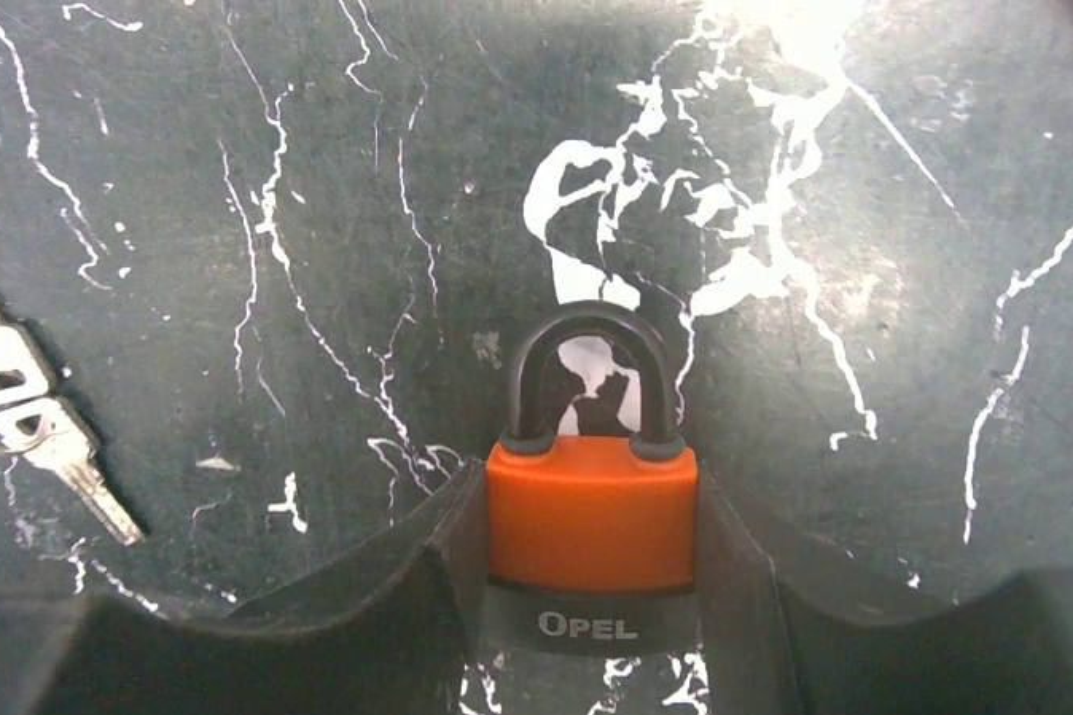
Sweeping upward from the bottom border of the picture, would the black shackle be reached before the padlock?
Answer:
No
If the wrist camera rolled 180 degrees about its lens axis, on which side of the black shackle would the key at pixel x=61, y=454 appear, right or left?
Answer:
Right
After applying np.flipud to the image, which would appear lower, the padlock or the black shackle?
Answer:
The black shackle
Which direction, right or left, must x grow across the image so that the black shackle gets a smaller x than the key at pixel x=61, y=454?
Answer:
Left
